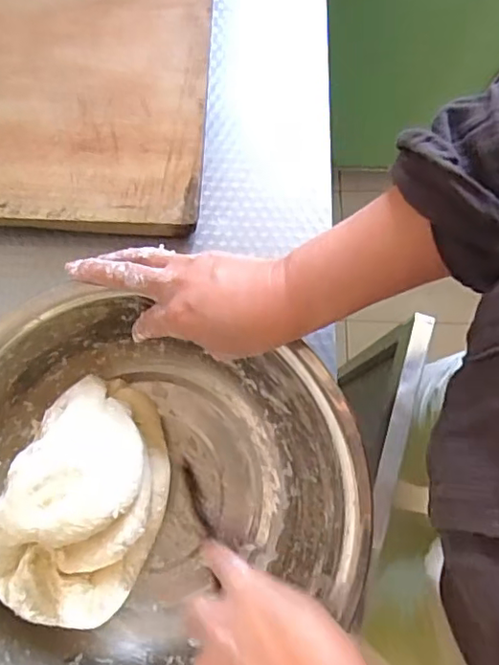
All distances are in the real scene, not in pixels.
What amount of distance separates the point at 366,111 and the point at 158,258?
44.39 inches

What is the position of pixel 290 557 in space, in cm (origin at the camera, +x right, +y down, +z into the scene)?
(2.5, 15.7, 43.5)

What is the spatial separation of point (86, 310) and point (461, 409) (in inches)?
9.86

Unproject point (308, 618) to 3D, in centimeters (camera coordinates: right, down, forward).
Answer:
(2.5, 13.5, 29.7)

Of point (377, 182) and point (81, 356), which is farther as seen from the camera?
point (377, 182)

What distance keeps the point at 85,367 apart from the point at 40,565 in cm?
14.9

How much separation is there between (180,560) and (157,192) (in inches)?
11.32

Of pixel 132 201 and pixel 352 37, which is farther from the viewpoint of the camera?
pixel 352 37

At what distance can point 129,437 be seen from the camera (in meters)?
0.388

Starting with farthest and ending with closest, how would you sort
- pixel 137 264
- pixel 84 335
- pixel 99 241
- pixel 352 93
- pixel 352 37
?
pixel 352 93 → pixel 352 37 → pixel 99 241 → pixel 84 335 → pixel 137 264

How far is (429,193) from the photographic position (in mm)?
302

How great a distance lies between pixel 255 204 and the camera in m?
0.516

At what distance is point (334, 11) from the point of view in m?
1.065

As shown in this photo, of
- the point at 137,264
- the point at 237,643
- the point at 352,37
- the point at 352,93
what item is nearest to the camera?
the point at 237,643

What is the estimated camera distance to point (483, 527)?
0.270m

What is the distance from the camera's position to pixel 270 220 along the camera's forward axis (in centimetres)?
51.1

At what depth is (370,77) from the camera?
126.8 centimetres

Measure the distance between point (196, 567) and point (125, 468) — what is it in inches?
4.61

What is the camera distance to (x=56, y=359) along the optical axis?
440 mm

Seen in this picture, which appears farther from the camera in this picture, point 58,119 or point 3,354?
point 58,119

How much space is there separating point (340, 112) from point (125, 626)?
3.992ft

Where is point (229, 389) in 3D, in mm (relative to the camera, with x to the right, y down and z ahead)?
(-20, 43, 468)

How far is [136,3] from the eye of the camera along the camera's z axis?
1.646ft
